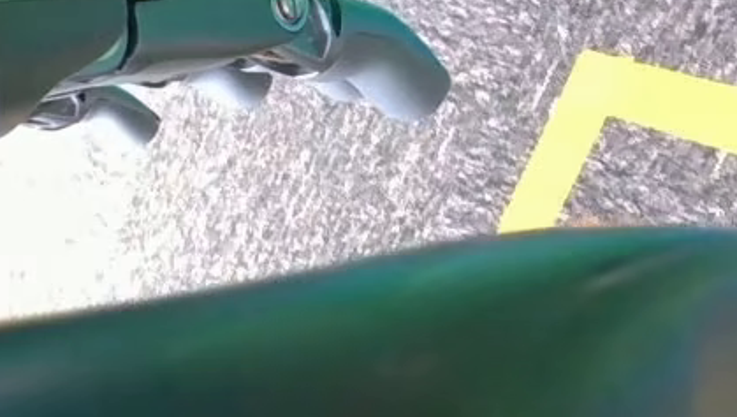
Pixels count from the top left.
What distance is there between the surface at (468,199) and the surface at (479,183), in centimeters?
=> Roughly 1.6 centimeters
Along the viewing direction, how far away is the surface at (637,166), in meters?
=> Roughly 0.625 meters
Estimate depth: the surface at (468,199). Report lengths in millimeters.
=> Roughly 707 millimeters
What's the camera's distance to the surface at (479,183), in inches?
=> Roughly 27.7 inches
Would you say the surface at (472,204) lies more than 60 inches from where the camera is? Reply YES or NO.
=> NO
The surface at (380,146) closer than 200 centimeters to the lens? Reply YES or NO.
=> YES
